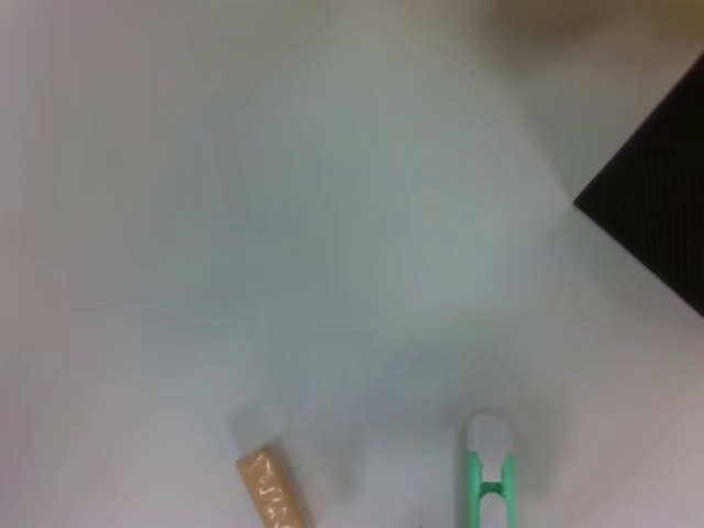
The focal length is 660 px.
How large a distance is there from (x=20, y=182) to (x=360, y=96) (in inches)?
5.50

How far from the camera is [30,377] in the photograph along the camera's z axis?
0.810 ft

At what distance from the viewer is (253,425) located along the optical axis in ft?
0.787

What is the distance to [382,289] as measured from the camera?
0.250 meters

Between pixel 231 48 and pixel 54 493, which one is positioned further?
pixel 231 48

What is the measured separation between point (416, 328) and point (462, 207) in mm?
51

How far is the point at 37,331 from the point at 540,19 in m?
0.232

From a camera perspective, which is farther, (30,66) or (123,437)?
(30,66)

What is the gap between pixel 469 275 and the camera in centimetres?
25.1

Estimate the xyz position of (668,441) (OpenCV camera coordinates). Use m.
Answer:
(0.108, 0.062, 0.235)

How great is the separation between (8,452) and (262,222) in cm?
12.3

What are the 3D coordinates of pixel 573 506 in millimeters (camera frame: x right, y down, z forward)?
(73, 83, 230)

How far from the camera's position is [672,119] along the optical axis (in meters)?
0.172

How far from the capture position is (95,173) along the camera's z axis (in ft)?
0.876

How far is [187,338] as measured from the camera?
248mm

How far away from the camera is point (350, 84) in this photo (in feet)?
0.894

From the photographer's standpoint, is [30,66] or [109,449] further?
[30,66]

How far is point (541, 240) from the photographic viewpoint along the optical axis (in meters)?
0.253

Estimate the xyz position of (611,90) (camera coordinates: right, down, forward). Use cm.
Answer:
(10.0, -6.9, 26.7)

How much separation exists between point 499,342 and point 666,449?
67mm

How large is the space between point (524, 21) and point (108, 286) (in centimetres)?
19.6
